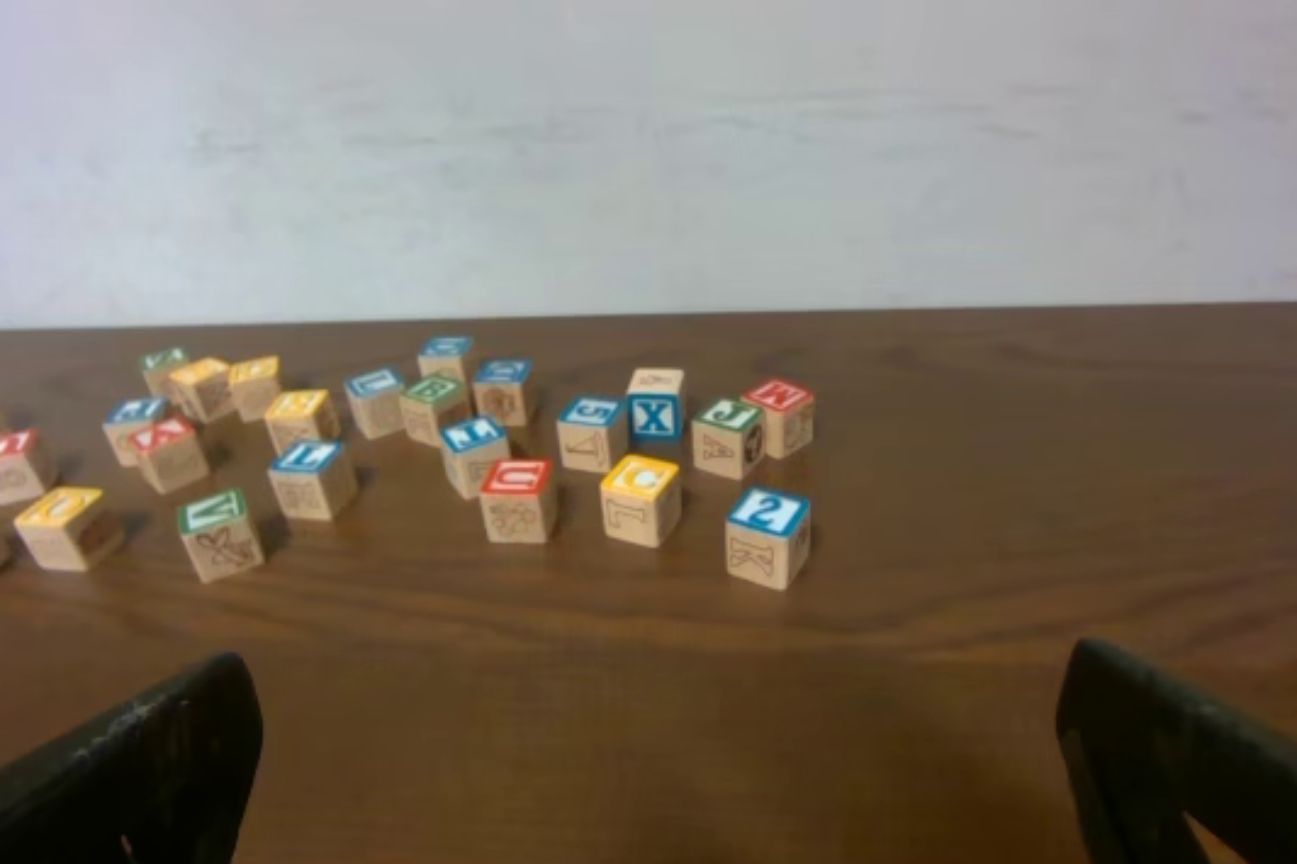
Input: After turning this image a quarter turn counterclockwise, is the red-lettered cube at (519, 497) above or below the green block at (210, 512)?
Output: above
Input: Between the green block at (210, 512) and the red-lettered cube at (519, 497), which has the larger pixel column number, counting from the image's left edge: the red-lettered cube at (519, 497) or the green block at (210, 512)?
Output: the red-lettered cube
